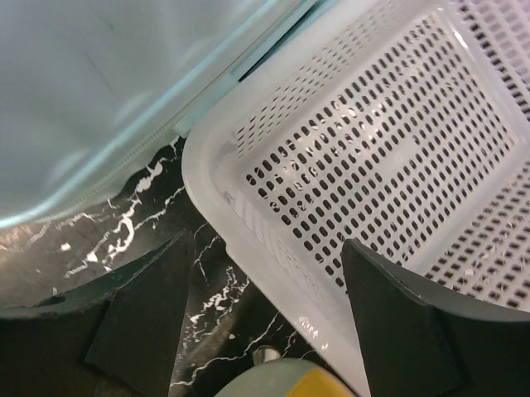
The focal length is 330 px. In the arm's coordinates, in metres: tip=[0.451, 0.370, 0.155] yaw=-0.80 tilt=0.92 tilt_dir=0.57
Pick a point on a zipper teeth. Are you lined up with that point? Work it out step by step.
Zipper teeth: pixel (102, 184)
Going straight down, the gripper lands at: (250, 238)
Error right in the image ≈ -0.074 m
Error up in the image ≈ 0.029 m
Image right, in the arm's axes = (cos(yaw), sin(yaw)) = (cos(-0.80), sin(-0.80)) = (0.697, -0.717)
Image up, in the arm's axes = (-sin(yaw), cos(yaw)) = (0.717, 0.697)
Move = error right × image right + error up × image up = -0.074 × (0.697, -0.717) + 0.029 × (0.717, 0.697) = (-0.031, 0.073) m
New position = tip + move = (0.451, 0.370) + (-0.031, 0.073) = (0.420, 0.443) m
Distance to move = √((-0.031)² + 0.073²) = 0.079 m
Lined up (within 0.02 m)? 0.079 ≥ 0.02, so no
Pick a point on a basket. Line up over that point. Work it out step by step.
Basket: pixel (379, 132)
Going straight down, the gripper lands at: (250, 238)
Error right in the image ≈ 0.148 m
Error up in the image ≈ 0.091 m
Image right, in the arm's axes = (cos(yaw), sin(yaw)) = (cos(-0.80), sin(-0.80)) = (0.697, -0.717)
Image up, in the arm's axes = (-sin(yaw), cos(yaw)) = (0.717, 0.697)
Move = error right × image right + error up × image up = 0.148 × (0.697, -0.717) + 0.091 × (0.717, 0.697) = (0.168, -0.043) m
New position = tip + move = (0.451, 0.370) + (0.168, -0.043) = (0.619, 0.327) m
Distance to move = √(0.168² + (-0.043)²) = 0.173 m
Lined up already (within 0.02 m)? 0.173 ≥ 0.02, so no
